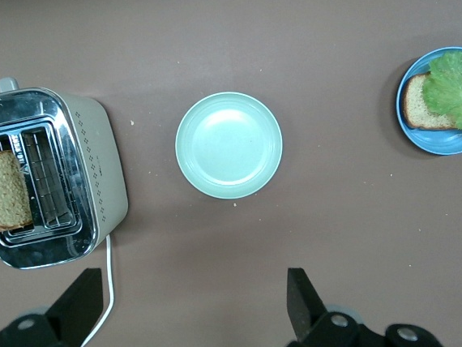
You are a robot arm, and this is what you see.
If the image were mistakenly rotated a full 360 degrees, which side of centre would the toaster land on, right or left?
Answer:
Left
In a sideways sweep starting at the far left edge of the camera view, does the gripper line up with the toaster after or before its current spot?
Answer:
Before
